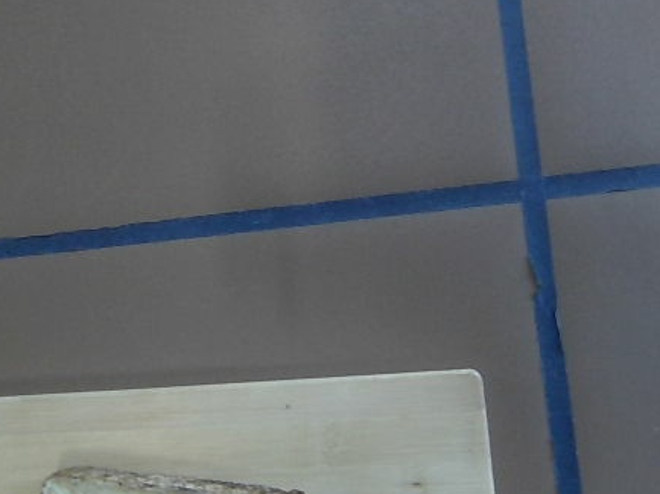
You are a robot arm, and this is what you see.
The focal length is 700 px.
Prompt: What's the depth of pixel column 158, row 90 in this frame (centimetres)? Digits only.
Response: 33.9

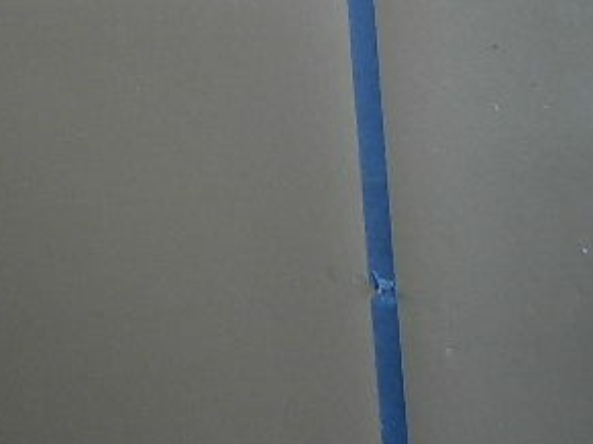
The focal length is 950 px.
Prompt: What's the depth of pixel column 172, row 141 in this frame (centimetres)? Digits only.
Response: 35.5

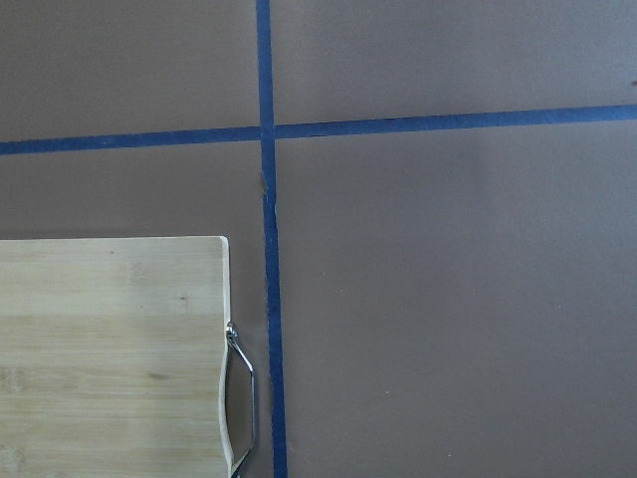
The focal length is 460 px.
Prompt: What's the depth of pixel column 176, row 200 in this frame (centimetres)? Digits only.
Response: 34.3

